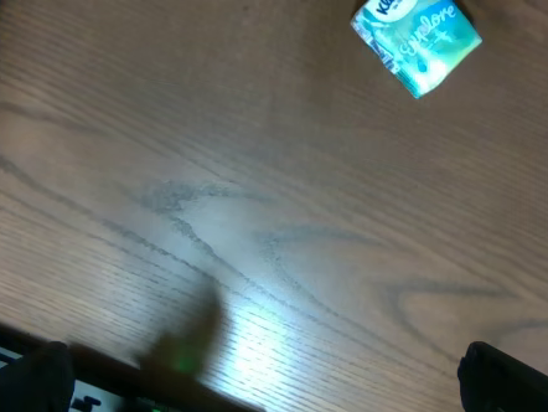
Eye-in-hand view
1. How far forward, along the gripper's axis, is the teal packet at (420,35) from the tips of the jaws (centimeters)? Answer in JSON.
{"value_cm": 22.6}
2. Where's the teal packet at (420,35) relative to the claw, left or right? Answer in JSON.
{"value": "right"}
